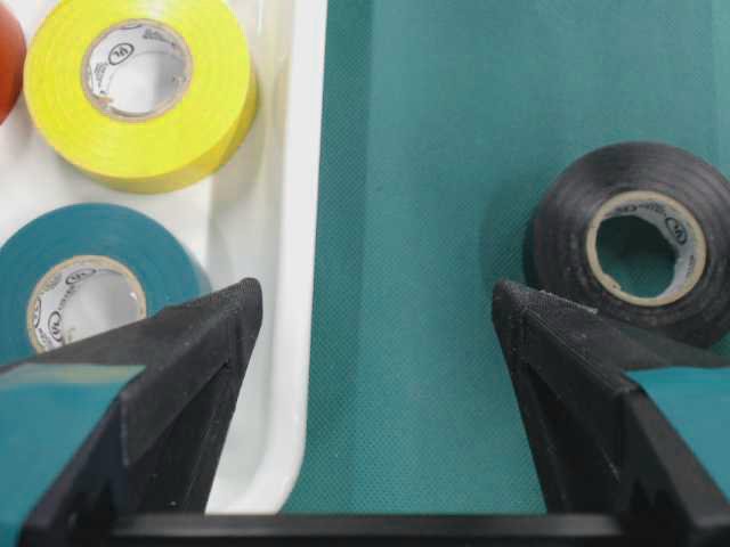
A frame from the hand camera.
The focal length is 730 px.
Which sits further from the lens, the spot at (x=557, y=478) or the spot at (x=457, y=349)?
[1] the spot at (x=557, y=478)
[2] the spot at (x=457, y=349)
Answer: 2
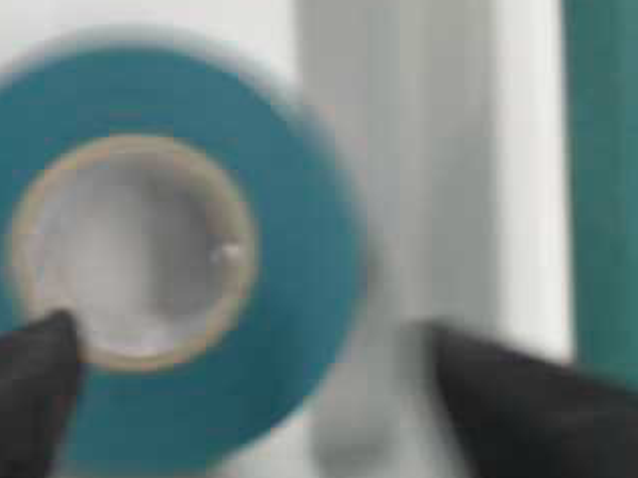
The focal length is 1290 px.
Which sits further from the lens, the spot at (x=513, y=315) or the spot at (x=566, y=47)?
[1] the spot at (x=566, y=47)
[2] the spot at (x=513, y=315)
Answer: 1
